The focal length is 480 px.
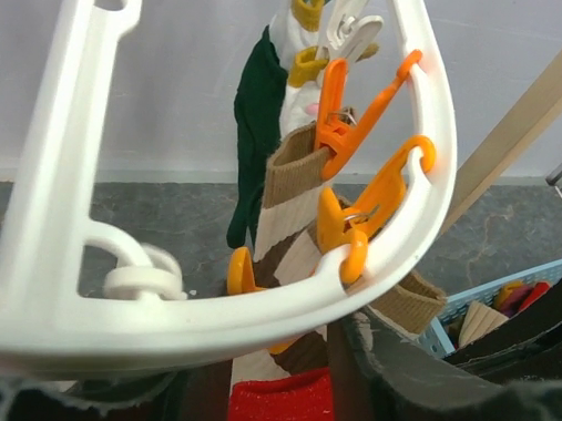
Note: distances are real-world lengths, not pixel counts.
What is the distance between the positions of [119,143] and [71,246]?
0.500 metres

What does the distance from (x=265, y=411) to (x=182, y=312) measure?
13.3 cm

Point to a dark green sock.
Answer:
[256,129]

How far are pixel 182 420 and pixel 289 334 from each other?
35 mm

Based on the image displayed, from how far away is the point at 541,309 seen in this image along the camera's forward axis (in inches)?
7.16

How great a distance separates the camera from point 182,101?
53.2 cm

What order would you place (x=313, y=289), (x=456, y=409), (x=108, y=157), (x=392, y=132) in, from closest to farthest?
(x=456, y=409), (x=313, y=289), (x=108, y=157), (x=392, y=132)

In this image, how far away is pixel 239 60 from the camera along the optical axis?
50.7 cm

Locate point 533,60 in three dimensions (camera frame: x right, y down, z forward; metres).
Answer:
(0.316, -0.188, 0.600)

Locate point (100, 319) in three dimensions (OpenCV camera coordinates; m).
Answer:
(-0.030, 0.018, 0.079)

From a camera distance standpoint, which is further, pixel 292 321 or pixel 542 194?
pixel 542 194

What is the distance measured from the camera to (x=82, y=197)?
3.53 inches

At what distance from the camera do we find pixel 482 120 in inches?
26.39

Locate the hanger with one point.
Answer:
(31, 334)

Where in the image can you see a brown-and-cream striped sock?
(288, 201)

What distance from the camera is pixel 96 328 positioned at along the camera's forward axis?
7.7 cm

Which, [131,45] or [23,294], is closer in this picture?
[23,294]

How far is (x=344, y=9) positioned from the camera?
0.683ft

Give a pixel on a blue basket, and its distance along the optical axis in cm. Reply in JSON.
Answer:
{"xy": [474, 295], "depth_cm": 51.1}

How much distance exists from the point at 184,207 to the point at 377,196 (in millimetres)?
446

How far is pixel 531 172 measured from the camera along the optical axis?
80.9 cm
